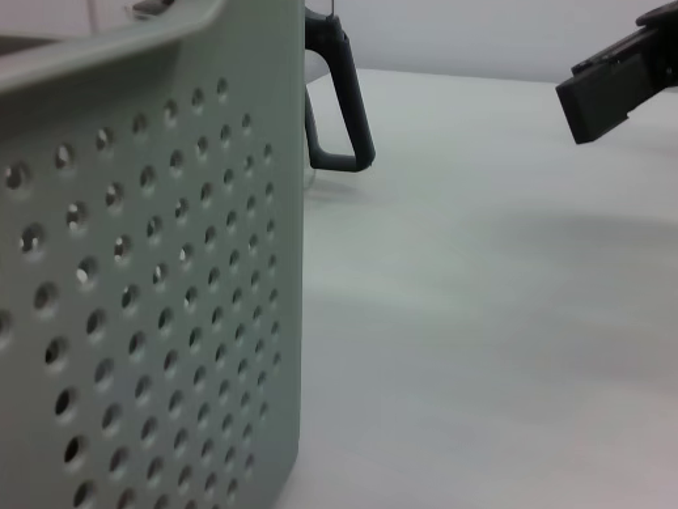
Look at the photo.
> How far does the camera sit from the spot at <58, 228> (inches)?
Depth: 5.0 in.
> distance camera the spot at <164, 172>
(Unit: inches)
About 6.0 in.
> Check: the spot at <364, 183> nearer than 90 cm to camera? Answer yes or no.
Yes
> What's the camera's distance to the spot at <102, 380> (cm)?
14.5 cm, roughly.
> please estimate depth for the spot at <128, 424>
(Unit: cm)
15.5 cm.
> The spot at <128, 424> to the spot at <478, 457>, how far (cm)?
Around 15.4 cm, point to point.
